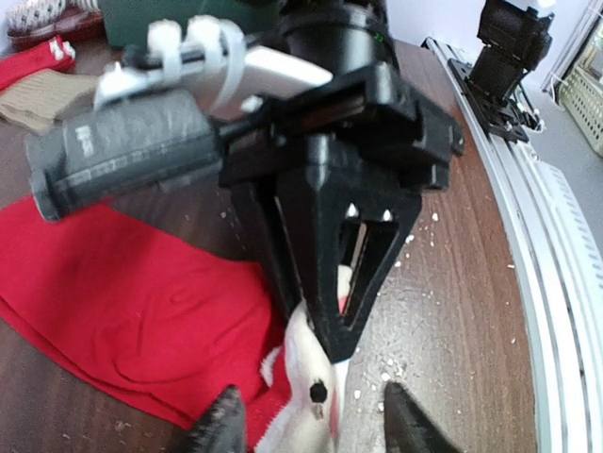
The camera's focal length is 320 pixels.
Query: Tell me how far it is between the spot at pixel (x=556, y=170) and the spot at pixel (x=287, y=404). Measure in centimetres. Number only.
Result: 38.4
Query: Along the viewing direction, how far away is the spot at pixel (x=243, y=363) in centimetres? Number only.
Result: 12.6
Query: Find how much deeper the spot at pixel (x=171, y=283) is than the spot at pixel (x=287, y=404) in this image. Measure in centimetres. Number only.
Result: 2.9
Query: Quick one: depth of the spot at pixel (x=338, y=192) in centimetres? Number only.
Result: 9.8
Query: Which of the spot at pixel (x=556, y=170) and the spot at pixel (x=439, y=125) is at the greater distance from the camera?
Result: spot at pixel (x=556, y=170)
